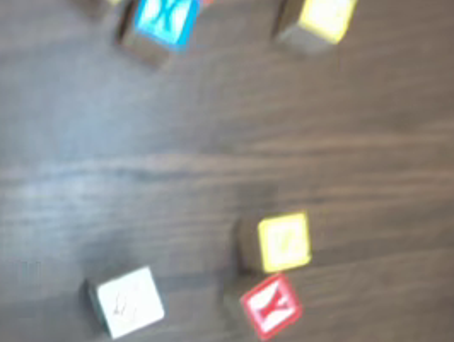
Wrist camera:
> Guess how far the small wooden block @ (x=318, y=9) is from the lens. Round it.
From the lens, the small wooden block @ (x=318, y=9) is about 32 centimetres away.
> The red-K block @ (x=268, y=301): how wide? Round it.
A grasp on the red-K block @ (x=268, y=301) requires a jaw opening of about 3 centimetres.
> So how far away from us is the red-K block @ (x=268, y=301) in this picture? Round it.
From the viewpoint of this photo, the red-K block @ (x=268, y=301) is 32 centimetres away.
